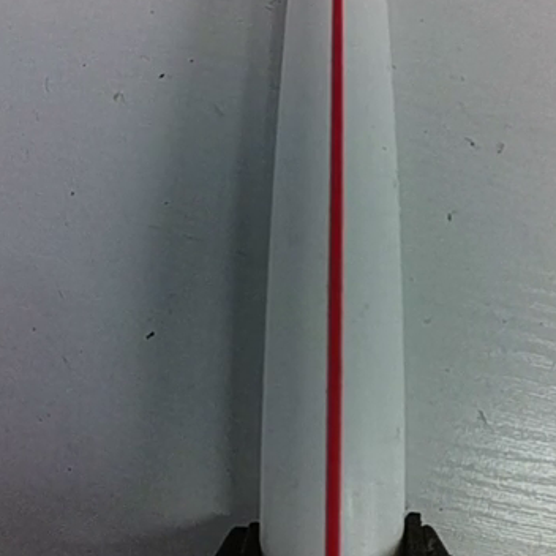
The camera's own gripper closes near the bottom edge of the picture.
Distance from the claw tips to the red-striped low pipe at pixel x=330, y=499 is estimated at 1.3 centimeters.
